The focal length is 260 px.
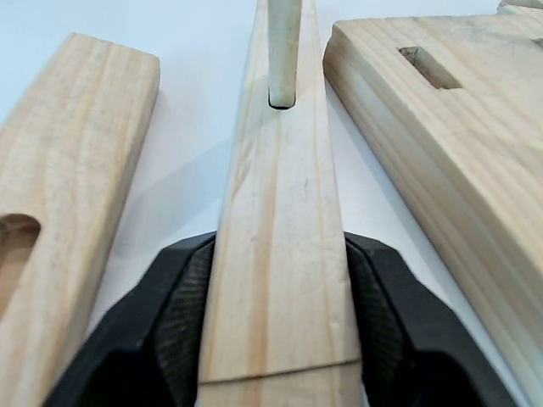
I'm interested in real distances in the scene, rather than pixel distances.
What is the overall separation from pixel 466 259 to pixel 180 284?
0.314ft

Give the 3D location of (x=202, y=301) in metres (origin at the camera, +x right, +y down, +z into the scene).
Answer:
(-0.021, 0.022, 0.071)

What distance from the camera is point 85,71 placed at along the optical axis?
0.392 feet

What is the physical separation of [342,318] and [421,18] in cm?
18.4

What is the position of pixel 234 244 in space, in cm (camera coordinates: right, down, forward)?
(-1.3, 0.7, 7.6)

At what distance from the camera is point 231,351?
62mm

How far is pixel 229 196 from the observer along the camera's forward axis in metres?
0.085

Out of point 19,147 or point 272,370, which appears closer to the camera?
point 272,370

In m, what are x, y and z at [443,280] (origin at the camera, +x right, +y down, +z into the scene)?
(0.064, 0.022, 0.099)

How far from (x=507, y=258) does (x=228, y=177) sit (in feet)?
0.298

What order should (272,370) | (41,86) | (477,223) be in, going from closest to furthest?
(272,370), (477,223), (41,86)

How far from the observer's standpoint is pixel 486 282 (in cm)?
8.6

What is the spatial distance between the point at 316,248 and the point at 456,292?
0.062 meters

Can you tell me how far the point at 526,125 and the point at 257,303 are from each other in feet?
0.410

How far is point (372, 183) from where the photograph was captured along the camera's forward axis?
0.124 metres

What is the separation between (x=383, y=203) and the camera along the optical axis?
11.7 cm

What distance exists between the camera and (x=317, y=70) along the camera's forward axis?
0.412ft

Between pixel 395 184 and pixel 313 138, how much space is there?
52 mm

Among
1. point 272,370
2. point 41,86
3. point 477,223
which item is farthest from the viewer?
point 41,86

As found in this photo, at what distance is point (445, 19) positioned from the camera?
0.506ft

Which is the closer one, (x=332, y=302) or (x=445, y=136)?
(x=332, y=302)

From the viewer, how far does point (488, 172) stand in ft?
0.284

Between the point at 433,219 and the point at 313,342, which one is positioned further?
the point at 433,219
